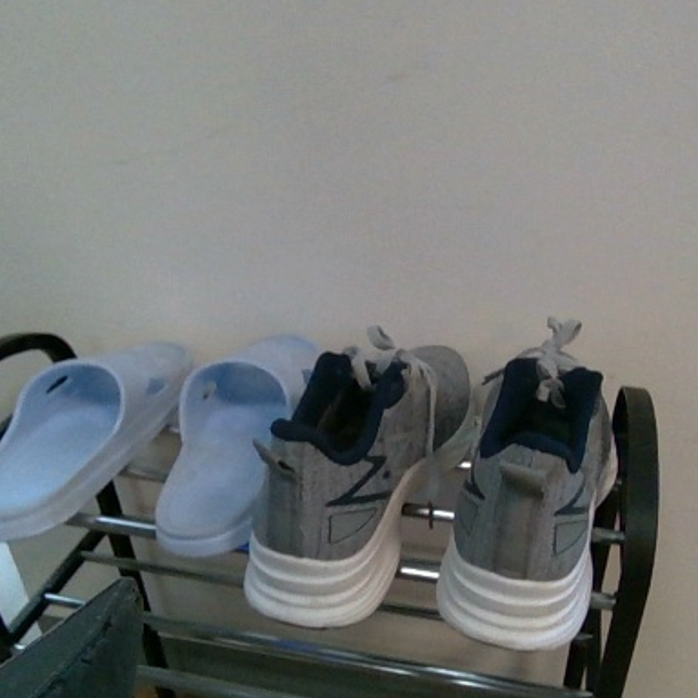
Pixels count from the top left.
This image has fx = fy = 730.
### Gripper needs to go left or right to reach the sneaker @ [380, 424]?
Left

### The sneaker @ [380, 424]: how far in front of the fingers, along the direction the hand points?
About 27.3 cm

